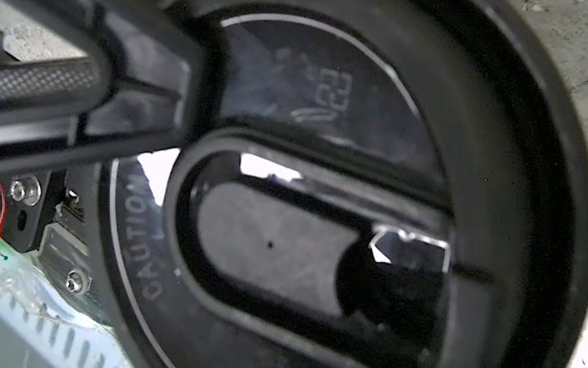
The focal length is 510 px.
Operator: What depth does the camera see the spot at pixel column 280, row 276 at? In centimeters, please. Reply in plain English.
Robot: The spot at pixel column 280, row 276 has a depth from the camera of 7.5 cm.
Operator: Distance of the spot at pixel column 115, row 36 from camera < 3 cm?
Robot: No.
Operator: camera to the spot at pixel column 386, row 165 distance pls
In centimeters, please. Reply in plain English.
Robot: Judging by eye, the spot at pixel column 386, row 165 is 6.7 cm from the camera.
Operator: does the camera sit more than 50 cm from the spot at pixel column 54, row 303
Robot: No.
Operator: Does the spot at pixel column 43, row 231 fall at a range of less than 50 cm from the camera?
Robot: Yes.
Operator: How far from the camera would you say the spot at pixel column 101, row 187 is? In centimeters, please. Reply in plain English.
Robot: The distance between the lens and the spot at pixel column 101, row 187 is 9.0 cm.
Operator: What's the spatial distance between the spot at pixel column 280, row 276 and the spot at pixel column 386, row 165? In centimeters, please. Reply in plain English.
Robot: The distance separating the spot at pixel column 280, row 276 and the spot at pixel column 386, row 165 is roughly 2.2 cm.
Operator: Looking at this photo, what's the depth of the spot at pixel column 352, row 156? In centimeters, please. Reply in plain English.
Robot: From the viewpoint of this photo, the spot at pixel column 352, row 156 is 6.9 cm away.
